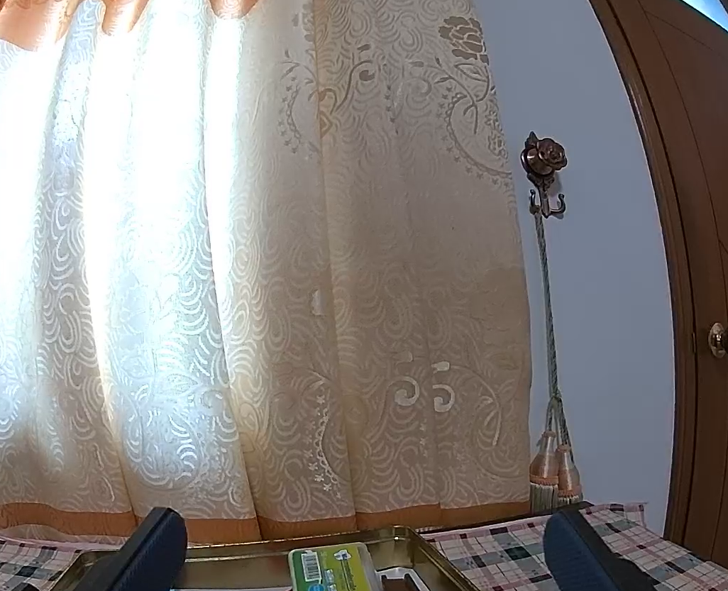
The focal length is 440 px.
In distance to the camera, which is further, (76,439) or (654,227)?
(654,227)

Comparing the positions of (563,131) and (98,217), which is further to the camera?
(563,131)

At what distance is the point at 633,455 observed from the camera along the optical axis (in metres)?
0.532

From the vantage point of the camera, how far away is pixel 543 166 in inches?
21.53

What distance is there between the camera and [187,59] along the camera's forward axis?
17.65 inches

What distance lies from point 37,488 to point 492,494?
0.559 metres

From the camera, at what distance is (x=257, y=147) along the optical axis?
0.438 metres

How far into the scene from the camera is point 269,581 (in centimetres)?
29.3

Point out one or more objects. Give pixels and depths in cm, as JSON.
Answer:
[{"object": "curtain tassel", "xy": [553, 471], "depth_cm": 48.2}]

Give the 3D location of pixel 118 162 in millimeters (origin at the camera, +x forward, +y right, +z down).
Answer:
(413, -266, -160)

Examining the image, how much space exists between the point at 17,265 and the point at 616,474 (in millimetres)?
863

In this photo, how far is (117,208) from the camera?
1.331ft

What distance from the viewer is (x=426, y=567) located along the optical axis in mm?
287

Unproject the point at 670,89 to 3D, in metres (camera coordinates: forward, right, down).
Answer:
(0.640, 0.594, -0.452)

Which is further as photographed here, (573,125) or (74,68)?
(573,125)

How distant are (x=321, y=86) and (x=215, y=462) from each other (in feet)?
1.384

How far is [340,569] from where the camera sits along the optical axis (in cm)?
22.4

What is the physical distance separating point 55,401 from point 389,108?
0.468 meters
